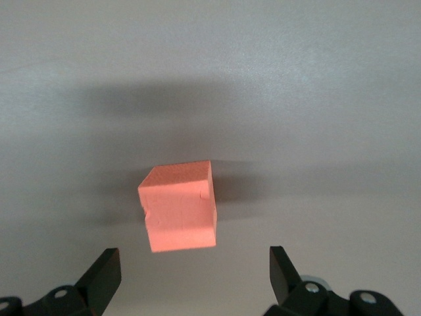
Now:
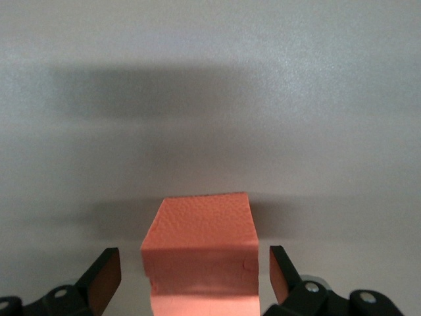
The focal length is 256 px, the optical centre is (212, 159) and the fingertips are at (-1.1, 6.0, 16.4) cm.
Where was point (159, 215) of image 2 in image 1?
[150, 174]
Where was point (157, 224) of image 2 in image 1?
[148, 178]
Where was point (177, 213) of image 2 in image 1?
[162, 172]
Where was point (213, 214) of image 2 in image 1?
[185, 171]
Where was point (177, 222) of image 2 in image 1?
[161, 176]
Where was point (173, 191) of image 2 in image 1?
[160, 162]
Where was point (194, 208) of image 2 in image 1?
[173, 169]
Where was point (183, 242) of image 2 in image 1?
[165, 184]
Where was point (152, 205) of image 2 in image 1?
[146, 171]
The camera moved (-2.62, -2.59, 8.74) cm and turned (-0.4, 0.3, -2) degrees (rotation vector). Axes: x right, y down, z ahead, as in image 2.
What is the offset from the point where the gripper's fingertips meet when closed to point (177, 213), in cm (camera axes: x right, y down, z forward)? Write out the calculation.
Match in image 1: (162, 172)
Lens distortion: small
Without the rotation = (162, 172) rotated by (0.4, -0.3, 2) degrees = (160, 168)
Parallax in y = 168 - 213 = -45 px
Pixels from centre = 168 - 159 = 9 px
Depth = (focal length * move down - pixels from centre * move ahead) / parallax = (256 * (-2.59) - 9 * 8.74) / (-45) = (-663.04 - 78.66) / (-45) = -741.7 / (-45) = 16.5 cm
Right of the camera = (x - centre x) * depth / focal length = (177 - 212) * 16.5 / 256 = -2.3 cm
Down from the camera = (y - centre y) * depth / focal length = (213 - 159) * 16.5 / 256 = 3.5 cm
Offset = (right, down, depth) - fingertips = (-2.3, 3.5, 16.5) - (-1.1, 6.0, 16.4) = (-1.2, -2.5, 0.1) cm
Between the fingers? no
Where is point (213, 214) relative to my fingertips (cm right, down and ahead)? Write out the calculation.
Match in image 1: (185, 171)
Lens distortion: small
Without the rotation = (185, 171) rotated by (0.4, -0.3, 2) degrees = (183, 168)
Parallax in y = 168 - 214 = -46 px
Pixels from centre = 168 - 159 = 9 px
Depth = (focal length * move down - pixels from centre * move ahead) / parallax = (256 * (-2.59) - 9 * 8.74) / (-46) = (-663.04 - 78.66) / (-46) = -741.7 / (-46) = 16.1 cm
Right of the camera = (x - centre x) * depth / focal length = (213 - 212) * 16.1 / 256 = 0.1 cm
Down from the camera = (y - centre y) * depth / focal length = (214 - 159) * 16.1 / 256 = 3.5 cm
Offset = (right, down, depth) - fingertips = (0.1, 3.5, 16.1) - (-1.1, 6.0, 16.4) = (1.2, -2.5, -0.3) cm
Between the fingers? no
